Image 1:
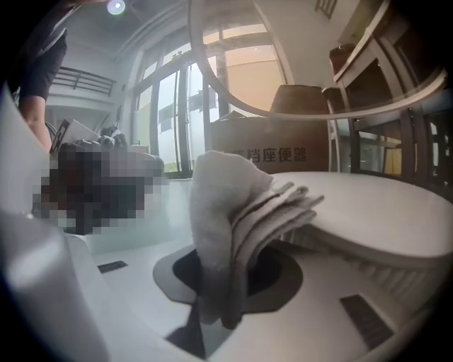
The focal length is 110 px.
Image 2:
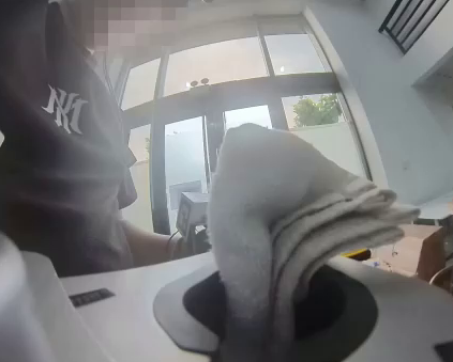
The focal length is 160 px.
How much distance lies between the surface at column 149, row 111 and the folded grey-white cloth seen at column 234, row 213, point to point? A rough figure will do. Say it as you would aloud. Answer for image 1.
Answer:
Ten feet.
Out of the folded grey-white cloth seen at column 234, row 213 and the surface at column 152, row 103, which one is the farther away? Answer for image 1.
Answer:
The surface at column 152, row 103.
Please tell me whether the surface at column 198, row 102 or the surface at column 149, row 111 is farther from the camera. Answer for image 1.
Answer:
The surface at column 149, row 111.
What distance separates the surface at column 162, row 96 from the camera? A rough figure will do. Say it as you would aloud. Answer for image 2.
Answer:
Eight feet.
